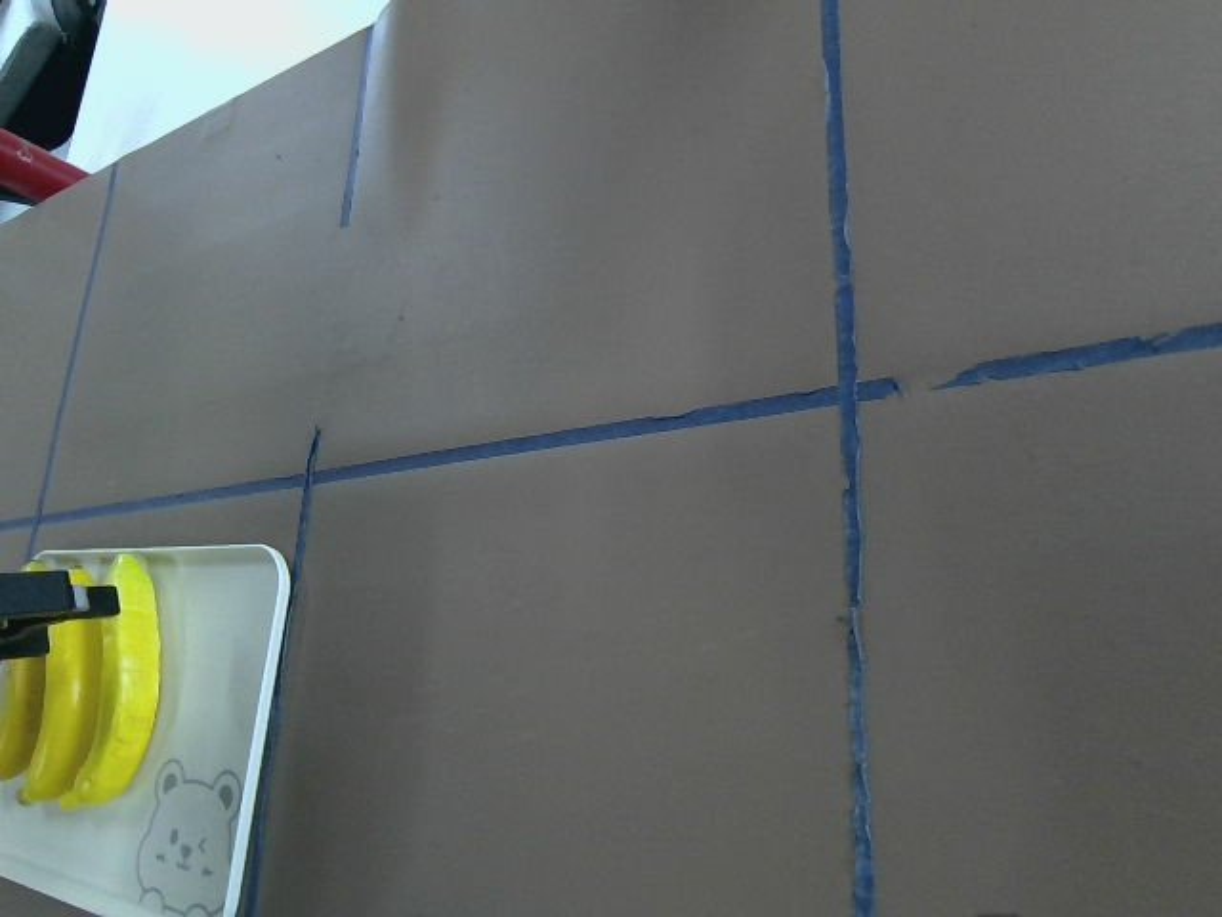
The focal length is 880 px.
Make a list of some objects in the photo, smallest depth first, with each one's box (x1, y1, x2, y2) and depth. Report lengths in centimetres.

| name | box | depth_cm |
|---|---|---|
| white tray | [0, 544, 288, 917] | 62.1 |
| yellow banana | [61, 554, 160, 810] | 66.5 |
| yellow banana | [17, 569, 101, 804] | 67.5 |
| yellow banana | [0, 562, 46, 779] | 72.8 |

